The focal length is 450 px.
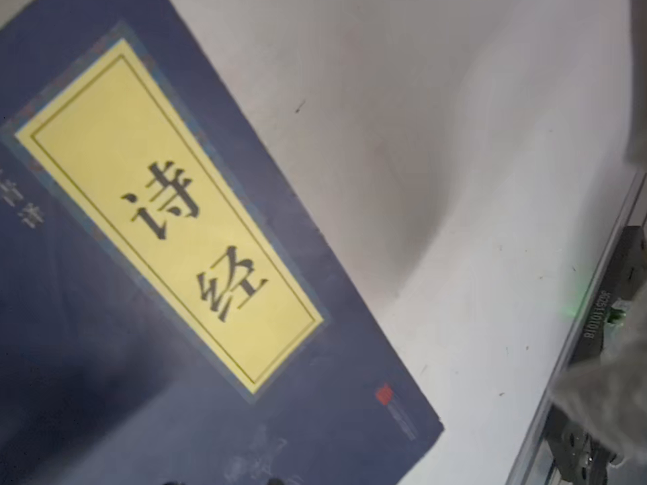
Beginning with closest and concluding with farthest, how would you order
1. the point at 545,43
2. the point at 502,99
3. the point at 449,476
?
the point at 449,476 < the point at 502,99 < the point at 545,43

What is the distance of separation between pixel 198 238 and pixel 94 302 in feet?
0.098

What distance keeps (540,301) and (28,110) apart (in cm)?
31.7

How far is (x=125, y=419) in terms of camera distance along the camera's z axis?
0.111 metres

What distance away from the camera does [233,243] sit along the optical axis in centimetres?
11.9

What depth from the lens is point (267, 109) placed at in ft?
0.522

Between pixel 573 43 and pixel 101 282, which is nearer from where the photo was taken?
pixel 101 282

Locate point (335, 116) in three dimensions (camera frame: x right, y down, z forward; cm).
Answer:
(0.3, -4.7, 18.4)

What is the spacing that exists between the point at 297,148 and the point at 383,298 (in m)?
0.077

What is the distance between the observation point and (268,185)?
0.121m

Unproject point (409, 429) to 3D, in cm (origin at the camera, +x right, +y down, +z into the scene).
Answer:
(2.9, 6.5, 17.6)

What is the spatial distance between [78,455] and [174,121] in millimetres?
83

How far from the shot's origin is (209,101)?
10.7 cm

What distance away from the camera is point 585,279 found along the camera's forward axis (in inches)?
15.11

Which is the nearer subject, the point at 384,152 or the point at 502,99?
the point at 384,152

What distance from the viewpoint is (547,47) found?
0.327 m

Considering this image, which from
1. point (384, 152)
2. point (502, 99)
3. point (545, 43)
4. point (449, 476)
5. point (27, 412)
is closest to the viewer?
point (27, 412)

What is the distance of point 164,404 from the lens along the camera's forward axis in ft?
0.385

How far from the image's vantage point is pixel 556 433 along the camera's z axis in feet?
1.093

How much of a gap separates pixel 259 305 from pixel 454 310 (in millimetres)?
149

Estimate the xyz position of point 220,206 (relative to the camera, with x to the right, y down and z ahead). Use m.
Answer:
(-0.027, -0.009, 0.114)

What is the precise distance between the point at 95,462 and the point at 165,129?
0.271 feet

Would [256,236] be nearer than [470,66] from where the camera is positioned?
Yes
